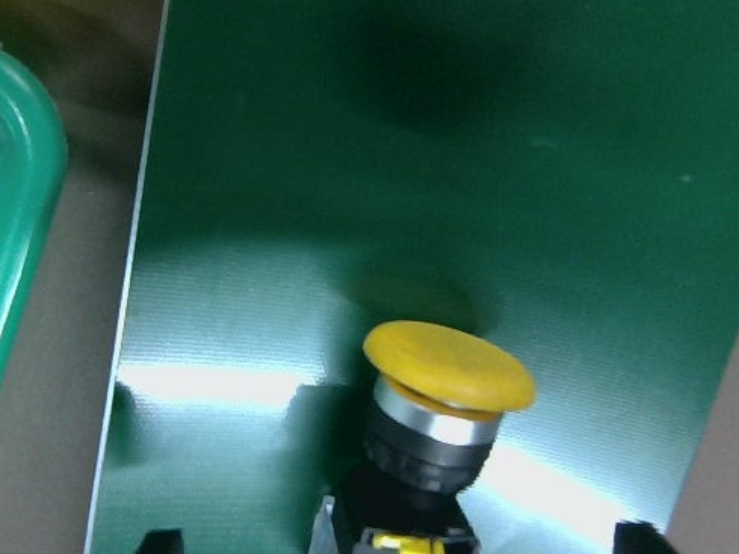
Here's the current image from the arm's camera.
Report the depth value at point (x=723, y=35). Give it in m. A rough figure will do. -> 0.16
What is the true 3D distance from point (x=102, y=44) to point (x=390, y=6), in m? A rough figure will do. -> 0.10
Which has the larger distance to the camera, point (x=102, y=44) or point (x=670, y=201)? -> point (x=102, y=44)
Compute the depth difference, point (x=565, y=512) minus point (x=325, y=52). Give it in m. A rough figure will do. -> 0.04
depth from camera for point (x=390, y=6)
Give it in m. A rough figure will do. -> 0.15
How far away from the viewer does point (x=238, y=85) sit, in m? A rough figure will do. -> 0.15
